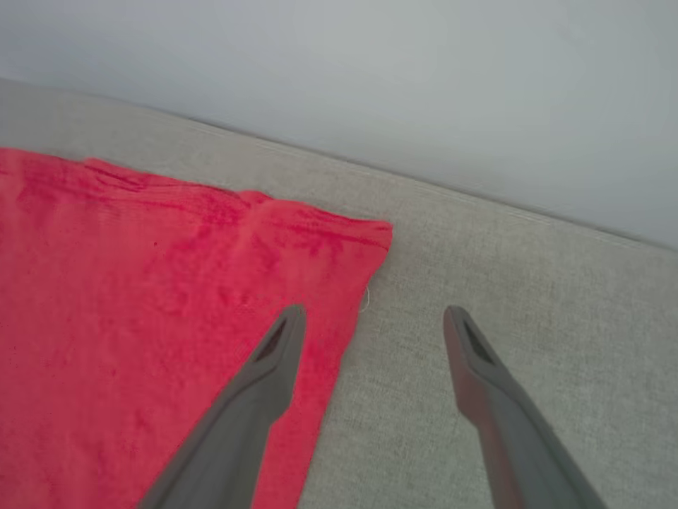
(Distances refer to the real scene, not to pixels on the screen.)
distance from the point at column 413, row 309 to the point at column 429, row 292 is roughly 1.5 centimeters
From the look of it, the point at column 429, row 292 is 20.4 centimeters from the camera.
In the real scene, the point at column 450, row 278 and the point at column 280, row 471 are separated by 14.0 centimeters, point to point.
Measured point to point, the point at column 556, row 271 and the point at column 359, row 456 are 15.9 centimeters apart.
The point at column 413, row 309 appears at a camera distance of 19.9 centimeters.
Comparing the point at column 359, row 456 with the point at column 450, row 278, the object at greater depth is the point at column 450, row 278.
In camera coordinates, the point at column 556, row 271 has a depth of 20.8 centimeters.
